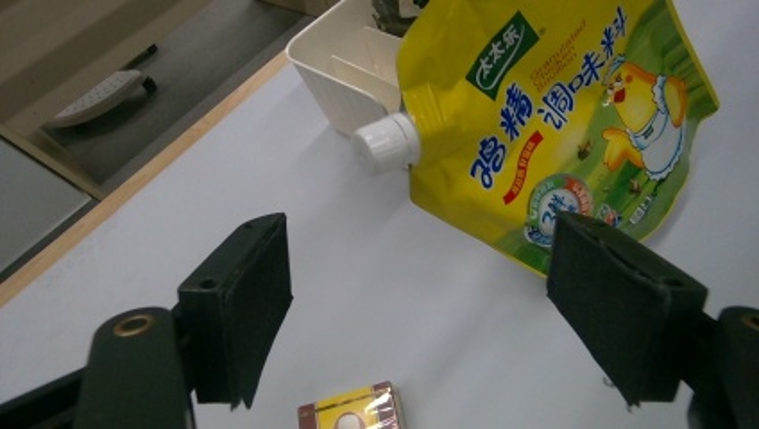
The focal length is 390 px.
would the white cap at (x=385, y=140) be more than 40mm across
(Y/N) N
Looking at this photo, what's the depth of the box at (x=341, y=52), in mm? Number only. 363
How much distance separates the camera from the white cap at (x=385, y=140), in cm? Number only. 14.3
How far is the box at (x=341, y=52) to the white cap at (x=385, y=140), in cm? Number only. 25.6
